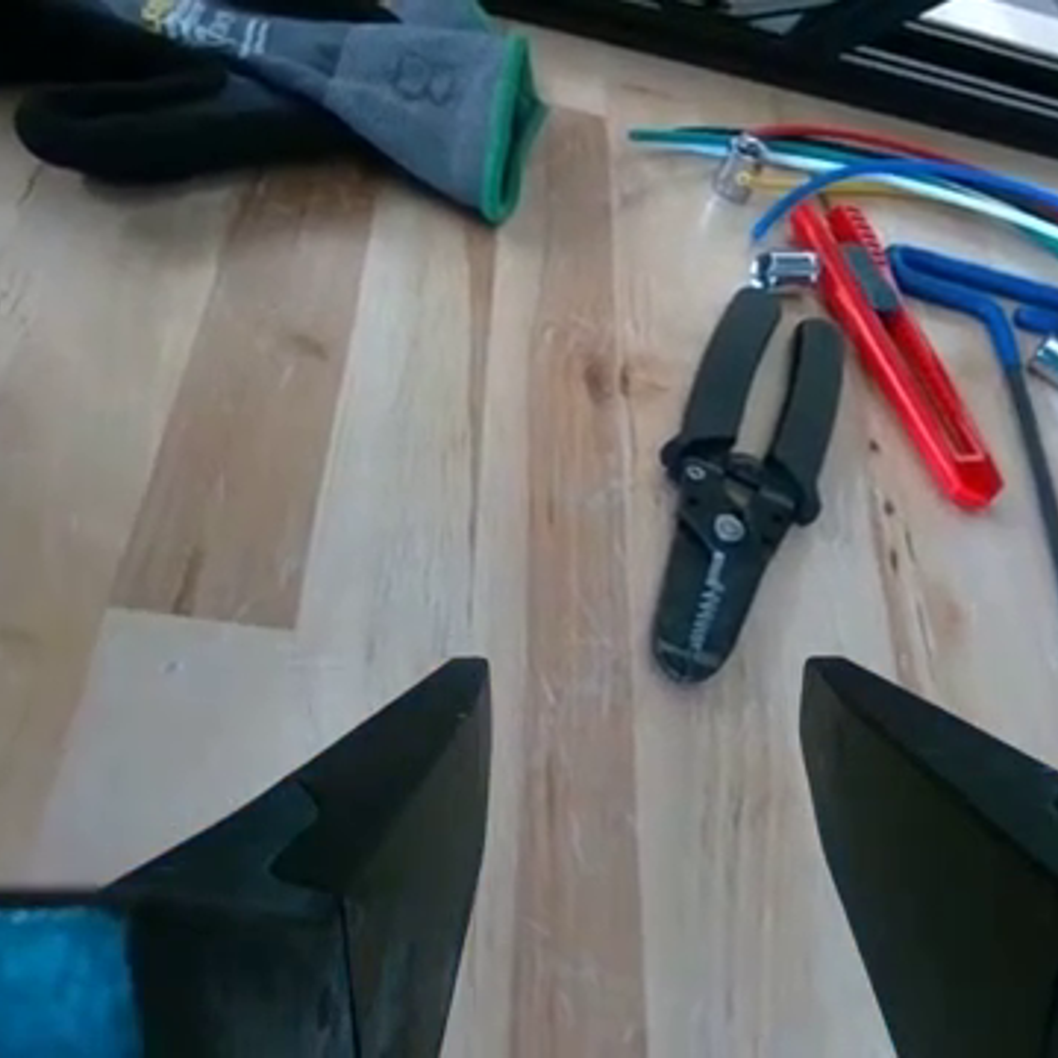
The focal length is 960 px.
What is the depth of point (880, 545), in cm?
30.1
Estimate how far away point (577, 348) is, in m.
0.32
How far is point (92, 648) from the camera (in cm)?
22.0
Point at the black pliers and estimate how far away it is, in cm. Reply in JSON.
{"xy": [747, 498], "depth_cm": 28.9}
